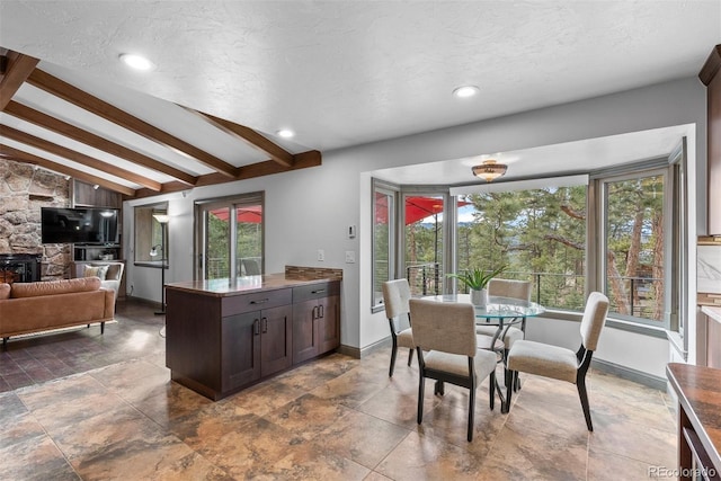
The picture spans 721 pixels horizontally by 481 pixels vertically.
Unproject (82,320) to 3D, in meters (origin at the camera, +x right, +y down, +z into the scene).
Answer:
(-3.69, 1.06, 4.50)

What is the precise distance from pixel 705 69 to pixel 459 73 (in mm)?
1440

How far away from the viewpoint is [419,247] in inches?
185

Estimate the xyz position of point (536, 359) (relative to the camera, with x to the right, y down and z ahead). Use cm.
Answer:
(127, 86, 243)

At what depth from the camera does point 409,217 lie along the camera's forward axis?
468 centimetres

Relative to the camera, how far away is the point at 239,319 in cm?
282

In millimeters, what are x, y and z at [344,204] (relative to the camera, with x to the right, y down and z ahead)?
(-187, -412, 3867)

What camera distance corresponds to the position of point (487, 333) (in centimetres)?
340

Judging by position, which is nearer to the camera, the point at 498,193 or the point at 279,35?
the point at 279,35

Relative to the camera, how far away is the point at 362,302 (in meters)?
3.80

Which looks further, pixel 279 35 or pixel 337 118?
pixel 337 118

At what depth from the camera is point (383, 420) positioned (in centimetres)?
244

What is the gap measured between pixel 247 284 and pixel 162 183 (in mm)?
4461

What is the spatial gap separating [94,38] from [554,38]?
7.88ft

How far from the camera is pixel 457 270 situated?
4.55 m

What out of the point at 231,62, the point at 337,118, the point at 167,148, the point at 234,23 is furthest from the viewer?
the point at 167,148

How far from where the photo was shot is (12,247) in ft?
20.9

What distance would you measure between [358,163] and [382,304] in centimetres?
173

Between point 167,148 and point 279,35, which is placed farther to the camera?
point 167,148

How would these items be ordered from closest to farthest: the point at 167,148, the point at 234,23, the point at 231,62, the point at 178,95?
1. the point at 234,23
2. the point at 231,62
3. the point at 178,95
4. the point at 167,148

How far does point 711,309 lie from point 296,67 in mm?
2841

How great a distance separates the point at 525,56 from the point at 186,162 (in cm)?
485

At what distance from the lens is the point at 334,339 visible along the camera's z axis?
3.88 m
